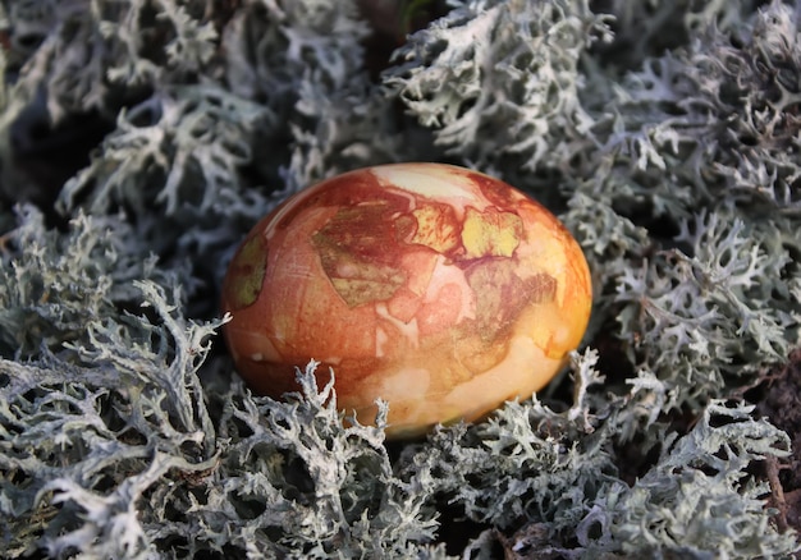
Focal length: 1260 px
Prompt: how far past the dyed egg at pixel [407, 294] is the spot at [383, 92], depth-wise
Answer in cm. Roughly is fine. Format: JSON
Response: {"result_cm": 5}

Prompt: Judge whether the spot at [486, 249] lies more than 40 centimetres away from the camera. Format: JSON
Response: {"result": false}

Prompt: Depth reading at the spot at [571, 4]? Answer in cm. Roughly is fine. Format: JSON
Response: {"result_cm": 22}

